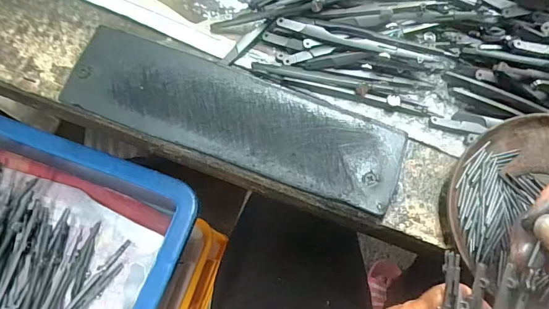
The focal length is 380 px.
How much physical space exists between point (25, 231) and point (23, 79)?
13.4 cm

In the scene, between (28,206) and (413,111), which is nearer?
(413,111)

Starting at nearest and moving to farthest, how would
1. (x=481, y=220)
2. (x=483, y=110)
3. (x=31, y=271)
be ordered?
(x=481, y=220)
(x=483, y=110)
(x=31, y=271)

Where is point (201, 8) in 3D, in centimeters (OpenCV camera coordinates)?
(-5.2, -10.5, 27.4)

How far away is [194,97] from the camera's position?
0.790 ft

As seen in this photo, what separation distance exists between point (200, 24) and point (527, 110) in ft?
0.735

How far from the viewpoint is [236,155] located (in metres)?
0.231

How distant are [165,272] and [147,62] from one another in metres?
0.140

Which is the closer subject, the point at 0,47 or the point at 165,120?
the point at 165,120

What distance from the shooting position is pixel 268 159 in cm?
23.1

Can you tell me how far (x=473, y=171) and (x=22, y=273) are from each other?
13.54 inches

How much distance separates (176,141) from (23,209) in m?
0.184

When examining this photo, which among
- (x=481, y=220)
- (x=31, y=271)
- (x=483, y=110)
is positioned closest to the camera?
(x=481, y=220)

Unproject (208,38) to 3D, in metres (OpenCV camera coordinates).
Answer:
(-0.046, -0.081, 0.267)

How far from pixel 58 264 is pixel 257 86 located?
22.3 cm

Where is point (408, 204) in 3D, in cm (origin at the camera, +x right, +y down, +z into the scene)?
(8.4, 3.1, 23.8)

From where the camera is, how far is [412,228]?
23.3cm

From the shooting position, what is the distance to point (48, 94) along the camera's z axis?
250mm

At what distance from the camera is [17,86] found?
0.830 feet

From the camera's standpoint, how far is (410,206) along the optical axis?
238mm

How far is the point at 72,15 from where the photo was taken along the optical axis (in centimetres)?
27.0

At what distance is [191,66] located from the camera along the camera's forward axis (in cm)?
24.6

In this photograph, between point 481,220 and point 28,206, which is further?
point 28,206
